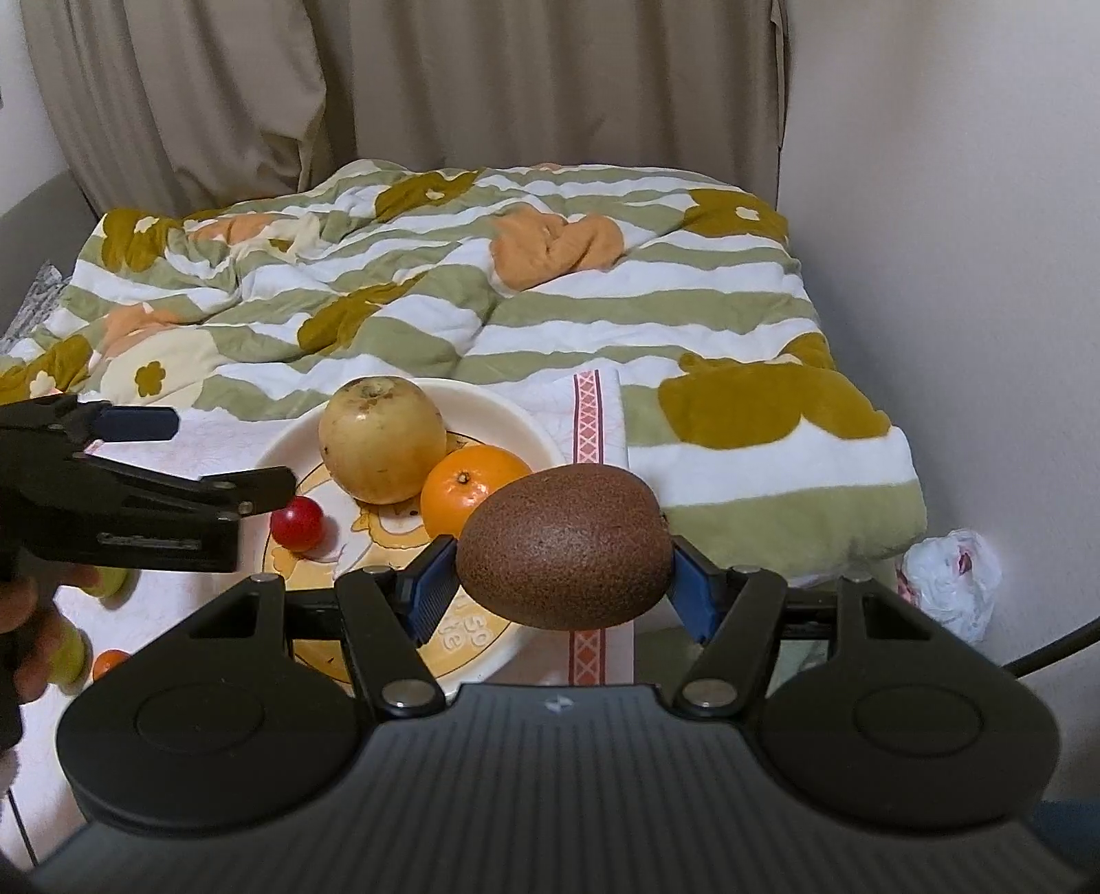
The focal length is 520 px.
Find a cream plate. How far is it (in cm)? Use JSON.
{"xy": [372, 532], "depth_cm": 27.0}
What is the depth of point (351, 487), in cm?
25.9
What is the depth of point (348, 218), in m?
0.962
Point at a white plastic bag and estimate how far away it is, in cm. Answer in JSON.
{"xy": [953, 572], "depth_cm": 46.8}
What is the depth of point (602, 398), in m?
0.338
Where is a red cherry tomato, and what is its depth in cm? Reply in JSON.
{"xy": [295, 526], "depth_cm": 25.1}
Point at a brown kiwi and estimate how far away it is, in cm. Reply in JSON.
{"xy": [570, 547], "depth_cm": 11.8}
